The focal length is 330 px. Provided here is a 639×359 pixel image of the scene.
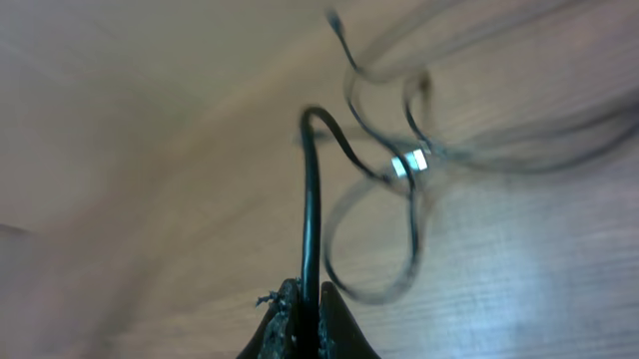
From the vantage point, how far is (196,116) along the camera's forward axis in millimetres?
618

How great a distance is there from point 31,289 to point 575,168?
1.030 metres

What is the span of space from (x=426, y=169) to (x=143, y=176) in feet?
1.868

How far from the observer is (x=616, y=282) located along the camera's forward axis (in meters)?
0.191

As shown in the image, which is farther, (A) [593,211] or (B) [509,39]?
(B) [509,39]

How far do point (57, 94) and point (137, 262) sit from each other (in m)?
0.343

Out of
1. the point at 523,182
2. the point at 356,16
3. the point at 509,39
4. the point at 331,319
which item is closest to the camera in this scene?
the point at 331,319

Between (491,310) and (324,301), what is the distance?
196mm

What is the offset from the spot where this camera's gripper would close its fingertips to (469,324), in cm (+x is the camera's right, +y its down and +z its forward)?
(10.7, 6.8, 13.0)

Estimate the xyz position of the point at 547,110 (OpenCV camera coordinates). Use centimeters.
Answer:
(18.2, -5.3, 25.4)

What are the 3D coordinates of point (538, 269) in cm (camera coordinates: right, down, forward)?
(14.8, 6.2, 21.5)

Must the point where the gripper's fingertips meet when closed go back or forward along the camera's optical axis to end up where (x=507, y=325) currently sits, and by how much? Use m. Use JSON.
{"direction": "forward", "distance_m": 0.117}

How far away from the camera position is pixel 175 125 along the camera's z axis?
2.155ft

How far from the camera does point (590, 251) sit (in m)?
0.203

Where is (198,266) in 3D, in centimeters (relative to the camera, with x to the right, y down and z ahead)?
(-15.6, 11.7, 42.5)

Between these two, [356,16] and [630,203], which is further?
[356,16]

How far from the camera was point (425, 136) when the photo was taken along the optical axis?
1.009 ft

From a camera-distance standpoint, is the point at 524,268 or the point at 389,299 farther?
the point at 389,299

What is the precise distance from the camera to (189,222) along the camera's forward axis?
0.480 m

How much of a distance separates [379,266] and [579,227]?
14.4cm

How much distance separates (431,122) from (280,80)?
0.268 metres

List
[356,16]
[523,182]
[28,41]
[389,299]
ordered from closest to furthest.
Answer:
[523,182], [389,299], [356,16], [28,41]

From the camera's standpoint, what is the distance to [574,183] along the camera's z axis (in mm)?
223

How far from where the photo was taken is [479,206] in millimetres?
253

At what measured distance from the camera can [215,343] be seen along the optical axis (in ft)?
1.157

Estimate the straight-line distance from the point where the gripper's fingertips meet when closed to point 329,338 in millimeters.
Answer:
34

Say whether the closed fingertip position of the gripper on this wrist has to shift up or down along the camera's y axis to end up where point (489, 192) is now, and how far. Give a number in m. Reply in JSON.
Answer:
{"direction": "up", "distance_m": 0.023}
